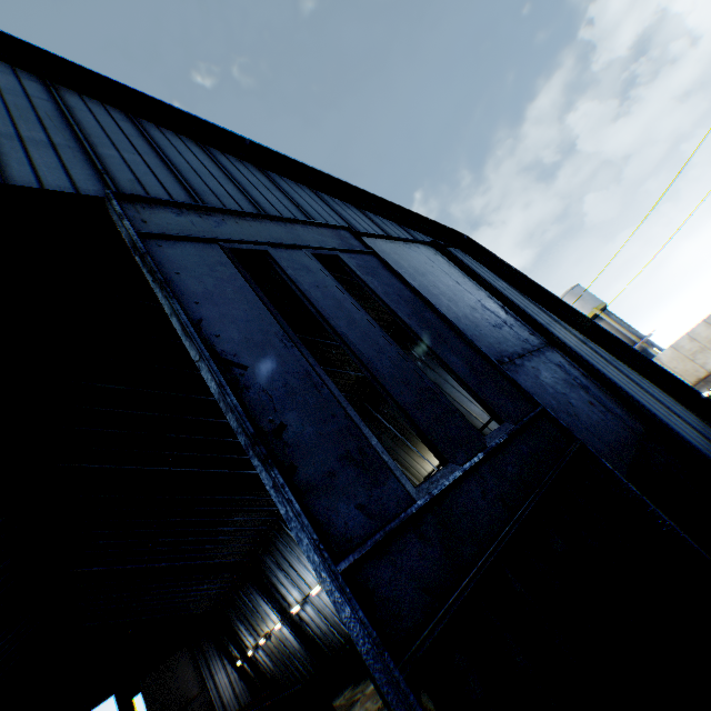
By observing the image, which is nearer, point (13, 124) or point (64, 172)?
point (64, 172)

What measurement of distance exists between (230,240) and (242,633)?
41511 mm

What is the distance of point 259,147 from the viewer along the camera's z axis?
30.5 ft

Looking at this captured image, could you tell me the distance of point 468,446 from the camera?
167 inches

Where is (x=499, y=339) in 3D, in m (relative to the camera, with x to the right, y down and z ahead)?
(3.07, -0.34, 7.58)

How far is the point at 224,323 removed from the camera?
396 cm

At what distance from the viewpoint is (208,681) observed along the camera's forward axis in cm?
3575

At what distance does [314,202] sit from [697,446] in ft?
34.9

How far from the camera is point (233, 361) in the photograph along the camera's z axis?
142 inches

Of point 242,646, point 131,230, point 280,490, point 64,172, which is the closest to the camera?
point 280,490

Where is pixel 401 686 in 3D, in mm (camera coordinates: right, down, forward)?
(281, 2016, 2168)

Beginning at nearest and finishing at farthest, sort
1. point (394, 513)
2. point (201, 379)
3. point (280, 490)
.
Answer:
point (280, 490) → point (394, 513) → point (201, 379)

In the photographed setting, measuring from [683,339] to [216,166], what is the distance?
31535 mm

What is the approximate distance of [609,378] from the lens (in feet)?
29.2

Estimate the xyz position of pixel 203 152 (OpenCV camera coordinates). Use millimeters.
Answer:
(-3469, -4638, 8133)

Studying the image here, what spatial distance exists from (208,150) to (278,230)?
3859 mm

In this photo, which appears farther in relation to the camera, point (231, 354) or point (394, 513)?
point (231, 354)

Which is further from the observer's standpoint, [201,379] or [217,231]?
[201,379]

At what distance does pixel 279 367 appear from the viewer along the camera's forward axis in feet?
12.6

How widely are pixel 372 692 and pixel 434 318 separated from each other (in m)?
23.3

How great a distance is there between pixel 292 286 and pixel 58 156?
4.02 meters

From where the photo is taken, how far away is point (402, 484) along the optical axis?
11.1ft

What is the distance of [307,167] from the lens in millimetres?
9859
